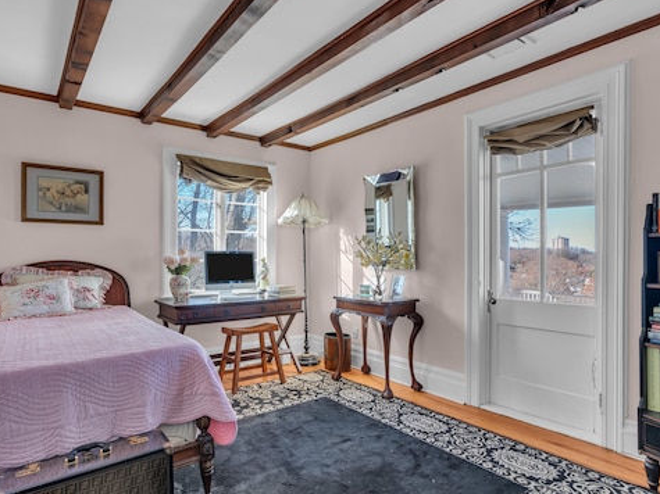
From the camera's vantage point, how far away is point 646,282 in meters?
2.31

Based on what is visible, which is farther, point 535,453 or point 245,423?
point 245,423

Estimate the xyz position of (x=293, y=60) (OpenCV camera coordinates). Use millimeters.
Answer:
(-250, -1286, 3027)

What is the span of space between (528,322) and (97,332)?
2868 millimetres

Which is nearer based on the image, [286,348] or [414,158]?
[414,158]

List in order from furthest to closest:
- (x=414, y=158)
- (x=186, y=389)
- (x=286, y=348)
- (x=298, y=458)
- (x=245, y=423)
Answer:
(x=286, y=348)
(x=414, y=158)
(x=245, y=423)
(x=298, y=458)
(x=186, y=389)

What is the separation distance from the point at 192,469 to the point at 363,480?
3.19ft

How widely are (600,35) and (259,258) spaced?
142 inches

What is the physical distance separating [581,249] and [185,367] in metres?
2.58

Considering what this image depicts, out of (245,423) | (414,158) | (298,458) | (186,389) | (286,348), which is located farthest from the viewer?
(286,348)

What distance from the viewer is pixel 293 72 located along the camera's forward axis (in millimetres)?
3155

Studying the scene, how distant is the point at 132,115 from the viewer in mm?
4092

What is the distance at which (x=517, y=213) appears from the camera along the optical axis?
3.28 metres

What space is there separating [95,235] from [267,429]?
236 cm

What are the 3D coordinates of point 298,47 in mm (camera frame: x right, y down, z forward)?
(-207, -1286, 2840)

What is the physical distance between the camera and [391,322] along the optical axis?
363cm

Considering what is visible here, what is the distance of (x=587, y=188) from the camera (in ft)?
9.50

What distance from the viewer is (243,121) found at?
4.17 meters

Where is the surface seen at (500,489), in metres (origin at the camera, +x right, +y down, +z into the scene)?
(0.87, 1.24, 2.20)

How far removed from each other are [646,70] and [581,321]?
5.11 ft

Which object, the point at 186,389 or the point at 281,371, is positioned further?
the point at 281,371

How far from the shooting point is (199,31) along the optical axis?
264cm

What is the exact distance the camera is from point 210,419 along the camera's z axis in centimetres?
212
